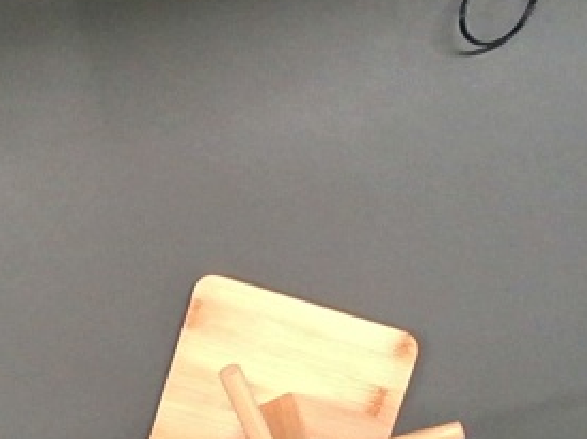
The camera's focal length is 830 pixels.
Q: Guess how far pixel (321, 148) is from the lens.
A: 594 millimeters
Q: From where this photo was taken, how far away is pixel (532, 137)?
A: 605 millimeters
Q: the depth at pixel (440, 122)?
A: 600 millimeters
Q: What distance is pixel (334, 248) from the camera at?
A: 595 millimeters
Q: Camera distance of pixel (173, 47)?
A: 586 millimeters
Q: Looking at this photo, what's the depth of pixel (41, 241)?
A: 579 millimeters
